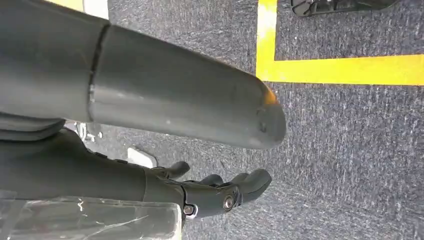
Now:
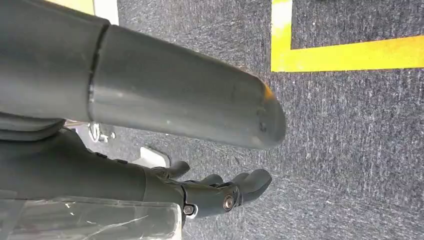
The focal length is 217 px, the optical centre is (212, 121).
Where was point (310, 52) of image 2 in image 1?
[292, 64]
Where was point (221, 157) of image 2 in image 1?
[207, 160]
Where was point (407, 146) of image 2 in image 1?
[375, 155]
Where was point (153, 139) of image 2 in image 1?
[141, 140]
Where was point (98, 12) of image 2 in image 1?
[88, 11]
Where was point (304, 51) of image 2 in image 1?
[286, 63]
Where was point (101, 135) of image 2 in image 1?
[87, 134]
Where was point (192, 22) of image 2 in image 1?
[182, 27]
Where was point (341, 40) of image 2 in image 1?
[320, 55]
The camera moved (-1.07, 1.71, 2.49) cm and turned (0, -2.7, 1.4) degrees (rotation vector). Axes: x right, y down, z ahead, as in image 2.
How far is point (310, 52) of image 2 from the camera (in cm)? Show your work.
Match in image 1: (292, 64)
Lens distortion: small
Without the rotation = (292, 64) rotated by (0, 2.7, -1.4) degrees = (302, 61)
Shift in y = 61 − 52 = 9 px, too small to triangulate
Estimated depth ≈ 56.5 cm
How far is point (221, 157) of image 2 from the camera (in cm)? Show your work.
Match in image 1: (207, 160)
Lens distortion: small
Without the rotation = (207, 160) rotated by (0, 2.7, -1.4) degrees = (218, 160)
Shift in x = 218 − 221 = -3 px, too small to triangulate
Estimated depth ≈ 87.3 cm
